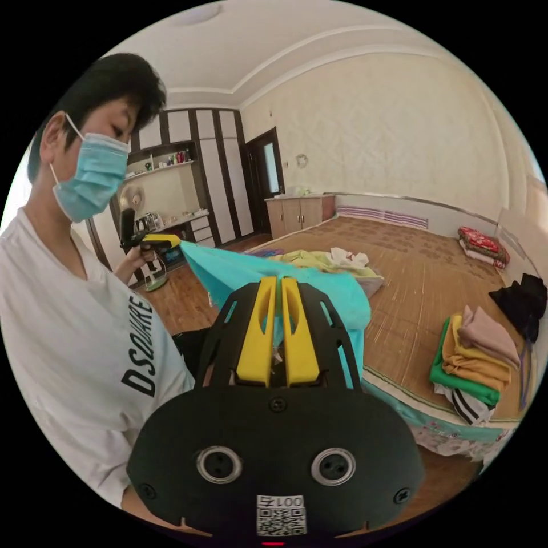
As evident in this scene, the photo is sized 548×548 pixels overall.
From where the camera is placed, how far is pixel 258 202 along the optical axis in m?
3.78

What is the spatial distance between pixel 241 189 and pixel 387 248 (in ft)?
11.55

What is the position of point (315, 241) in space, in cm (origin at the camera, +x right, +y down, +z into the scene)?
(39.5, -36.4, 152.3)

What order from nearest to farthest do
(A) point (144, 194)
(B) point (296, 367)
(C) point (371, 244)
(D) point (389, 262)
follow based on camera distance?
(B) point (296, 367) → (D) point (389, 262) → (C) point (371, 244) → (A) point (144, 194)

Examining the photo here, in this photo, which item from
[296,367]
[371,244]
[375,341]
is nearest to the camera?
[296,367]

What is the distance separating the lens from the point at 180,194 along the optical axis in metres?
3.08

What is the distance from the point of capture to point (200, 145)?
254.8 cm

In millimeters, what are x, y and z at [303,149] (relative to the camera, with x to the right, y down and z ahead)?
(511, -2333, 2339)

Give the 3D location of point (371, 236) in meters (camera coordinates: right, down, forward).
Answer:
(1.026, -0.449, 1.496)

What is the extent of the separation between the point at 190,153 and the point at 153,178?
3.447ft

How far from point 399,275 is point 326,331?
107.8cm

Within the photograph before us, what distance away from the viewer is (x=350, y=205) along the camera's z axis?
226.0 cm

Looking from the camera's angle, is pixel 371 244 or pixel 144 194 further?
pixel 144 194

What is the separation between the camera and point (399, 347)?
451 mm

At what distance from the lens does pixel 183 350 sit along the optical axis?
44.6 centimetres

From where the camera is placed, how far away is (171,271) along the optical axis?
3.04 meters

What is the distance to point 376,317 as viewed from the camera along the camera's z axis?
23.88 inches

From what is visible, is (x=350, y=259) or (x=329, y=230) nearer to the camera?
(x=350, y=259)

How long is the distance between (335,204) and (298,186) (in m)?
0.85

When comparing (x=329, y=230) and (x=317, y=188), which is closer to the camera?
(x=329, y=230)

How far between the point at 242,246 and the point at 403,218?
3.16 m

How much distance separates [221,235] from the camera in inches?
140.27

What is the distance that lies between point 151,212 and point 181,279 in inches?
73.08
